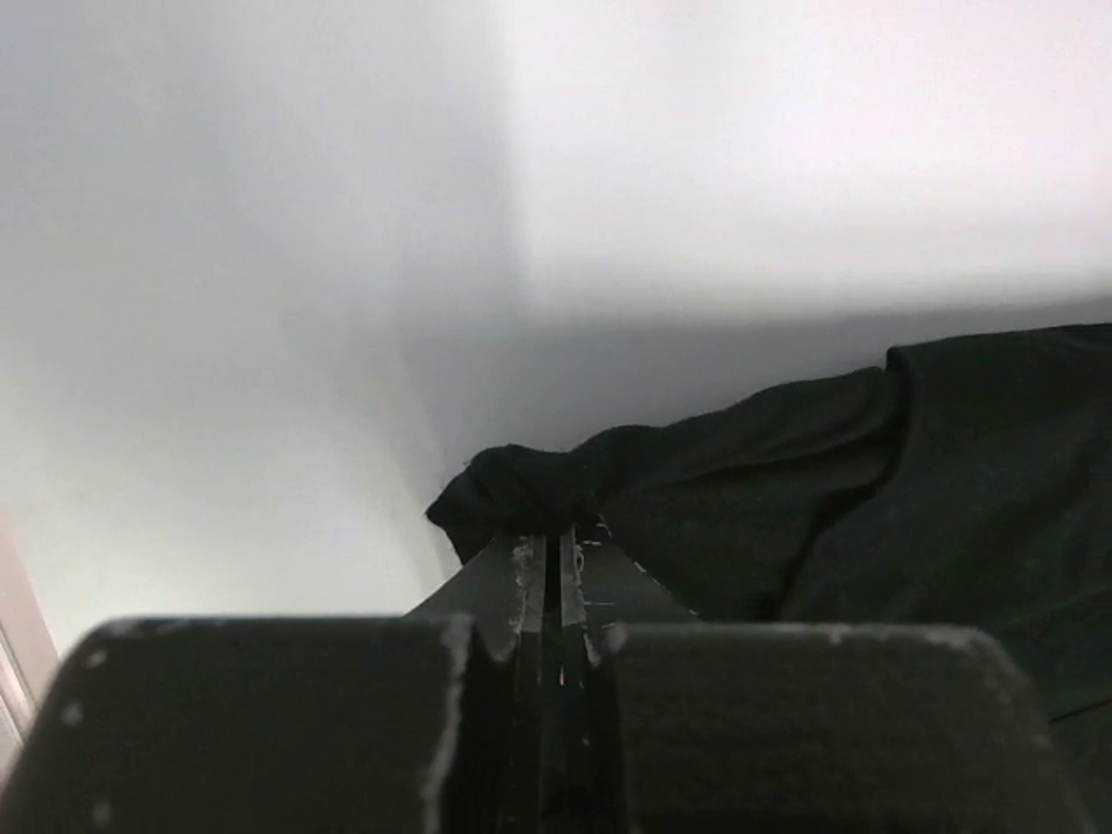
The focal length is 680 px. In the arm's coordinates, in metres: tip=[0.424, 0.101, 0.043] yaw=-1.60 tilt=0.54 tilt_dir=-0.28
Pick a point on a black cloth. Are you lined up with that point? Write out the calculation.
Black cloth: at (928, 487)
Going straight down, the gripper lands at: (537, 445)
Gap right in the image ≈ 0.103 m
Gap up in the image ≈ -0.012 m
Image right, in the arm's axes = (cos(yaw), sin(yaw)) = (cos(-1.60), sin(-1.60)) = (-0.029, -1.000)
Image up, in the arm's axes = (-sin(yaw), cos(yaw)) = (1.000, -0.029)
Move = gap right × image right + gap up × image up = 0.103 × (-0.029, -1.000) + (-0.012) × (1.000, -0.029) = (-0.015, -0.103) m
Target = tip + move = (0.424, 0.101) + (-0.015, -0.103) = (0.409, -0.002) m
Distance to move = √((-0.015)² + (-0.103)²) = 0.104 m
Lined up (within 0.02 m)? 0.104 ≥ 0.02, so no
